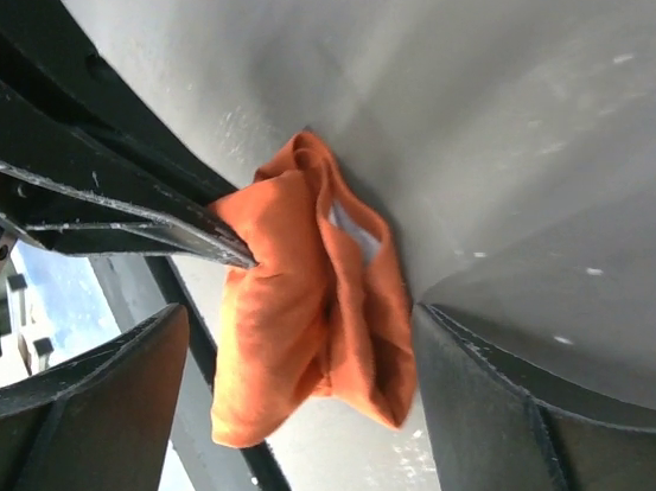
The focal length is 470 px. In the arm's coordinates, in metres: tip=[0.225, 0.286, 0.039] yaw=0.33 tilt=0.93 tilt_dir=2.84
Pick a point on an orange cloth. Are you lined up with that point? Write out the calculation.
Orange cloth: at (316, 319)
Going straight down, the gripper lands at: (310, 310)
Error right in the image ≈ -0.002 m
Error up in the image ≈ -0.007 m
Image right, in the arm's axes = (cos(yaw), sin(yaw)) = (cos(0.33), sin(0.33)) = (0.946, 0.324)
Image up, in the arm's axes = (-sin(yaw), cos(yaw)) = (-0.324, 0.946)
Move = error right · image right + error up · image up = -0.002 · (0.946, 0.324) + (-0.007) · (-0.324, 0.946) = (0.000, -0.007) m
Goal = tip + move = (0.225, 0.286) + (0.000, -0.007) = (0.225, 0.279) m
Length of the move = √(0.000² + (-0.007)²) = 0.007 m
Lined up (within 0.02 m)? 0.007 < 0.02, so yes
